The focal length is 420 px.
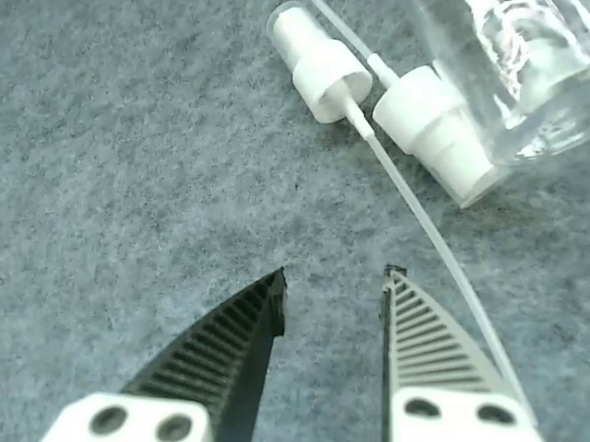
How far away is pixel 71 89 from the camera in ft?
0.658

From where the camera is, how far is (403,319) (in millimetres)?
103

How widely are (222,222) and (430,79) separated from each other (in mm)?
89

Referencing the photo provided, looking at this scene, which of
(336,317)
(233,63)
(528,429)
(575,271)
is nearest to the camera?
(528,429)

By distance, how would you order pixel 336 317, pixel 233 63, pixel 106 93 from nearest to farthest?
1. pixel 336 317
2. pixel 233 63
3. pixel 106 93

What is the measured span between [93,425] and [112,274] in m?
0.112

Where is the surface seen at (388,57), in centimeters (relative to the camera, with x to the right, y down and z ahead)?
(3.3, -5.8, 14.8)

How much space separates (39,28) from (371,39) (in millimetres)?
176

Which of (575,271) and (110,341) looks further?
(110,341)

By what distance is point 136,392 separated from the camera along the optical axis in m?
0.082

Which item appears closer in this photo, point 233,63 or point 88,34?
point 233,63

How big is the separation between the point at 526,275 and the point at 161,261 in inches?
5.12

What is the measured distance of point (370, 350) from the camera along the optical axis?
13.6 centimetres

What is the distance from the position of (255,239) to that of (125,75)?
0.333ft

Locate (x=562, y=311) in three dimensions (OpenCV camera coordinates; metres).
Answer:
(0.076, 0.026, 0.119)

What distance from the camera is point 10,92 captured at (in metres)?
0.216

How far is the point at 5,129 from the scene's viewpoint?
21.3cm

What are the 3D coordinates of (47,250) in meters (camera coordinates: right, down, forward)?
(-0.113, 0.014, 0.191)

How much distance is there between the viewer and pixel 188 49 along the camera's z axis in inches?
7.05

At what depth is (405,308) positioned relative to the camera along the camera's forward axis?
107mm

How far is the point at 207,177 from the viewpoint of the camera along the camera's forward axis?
0.167 metres

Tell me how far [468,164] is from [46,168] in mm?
186

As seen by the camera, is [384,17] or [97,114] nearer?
[384,17]
